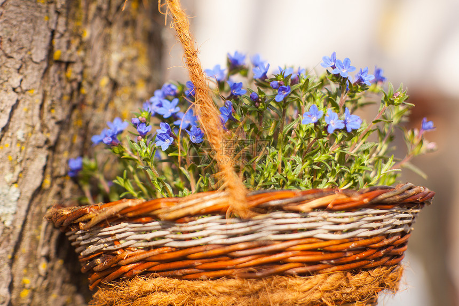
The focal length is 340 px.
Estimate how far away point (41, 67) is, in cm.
30.3
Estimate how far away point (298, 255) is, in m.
0.217
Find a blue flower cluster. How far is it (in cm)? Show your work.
Location: (332, 119)
Opposite edges: (302, 114), (361, 124)
Apparent size = √((361 − 302)² + (124 − 114)²) = 60 px
Actual size ≈ 4.2 cm
Distance = focal length × actual size ÷ apparent size = 340 × 4.2 ÷ 60 = 23.8 cm
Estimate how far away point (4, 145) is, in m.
0.279
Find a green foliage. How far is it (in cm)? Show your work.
Location: (274, 141)
Opposite edges: (85, 165), (421, 133)
Apparent size = √((421 − 85)² + (165 − 133)²) = 338 px
Actual size ≈ 26.5 cm
Distance = focal length × actual size ÷ apparent size = 340 × 26.5 ÷ 338 = 26.7 cm
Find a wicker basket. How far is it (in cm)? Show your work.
Location: (245, 242)
Opposite edges: (74, 242), (410, 228)
Apparent size = √((410 − 74)² + (242 − 228)²) = 336 px
Actual size ≈ 21.9 cm
Distance = focal length × actual size ÷ apparent size = 340 × 21.9 ÷ 336 = 22.2 cm
